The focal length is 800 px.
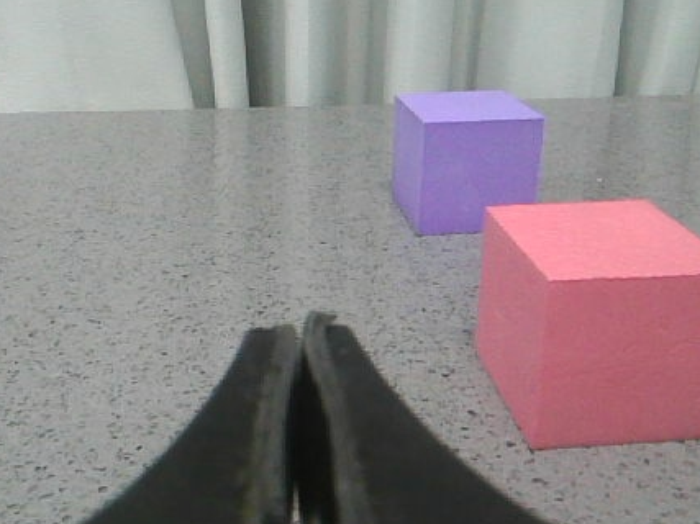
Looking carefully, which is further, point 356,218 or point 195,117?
point 195,117

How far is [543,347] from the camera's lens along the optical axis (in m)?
0.248

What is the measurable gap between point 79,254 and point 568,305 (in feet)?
0.789

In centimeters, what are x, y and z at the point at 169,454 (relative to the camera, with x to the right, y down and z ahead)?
(-1.8, 1.9, 8.2)

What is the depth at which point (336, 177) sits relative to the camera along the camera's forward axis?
0.492 meters

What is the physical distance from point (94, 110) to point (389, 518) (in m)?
0.613

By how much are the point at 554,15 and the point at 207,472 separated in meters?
0.649

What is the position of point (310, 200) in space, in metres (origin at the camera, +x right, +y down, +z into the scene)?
(-0.022, -0.035, 0.454)

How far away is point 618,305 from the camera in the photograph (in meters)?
0.244

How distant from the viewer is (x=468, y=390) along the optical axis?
11.38 inches

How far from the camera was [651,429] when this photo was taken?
0.265 m

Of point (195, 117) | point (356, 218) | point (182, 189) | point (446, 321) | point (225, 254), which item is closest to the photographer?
point (446, 321)

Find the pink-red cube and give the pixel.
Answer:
[607, 318]

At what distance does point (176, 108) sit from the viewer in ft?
2.101

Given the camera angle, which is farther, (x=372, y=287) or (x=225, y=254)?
(x=225, y=254)

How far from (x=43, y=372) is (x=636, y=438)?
0.203 meters

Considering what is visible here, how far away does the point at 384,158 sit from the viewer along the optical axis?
0.526 metres

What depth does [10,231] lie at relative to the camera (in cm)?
40.8
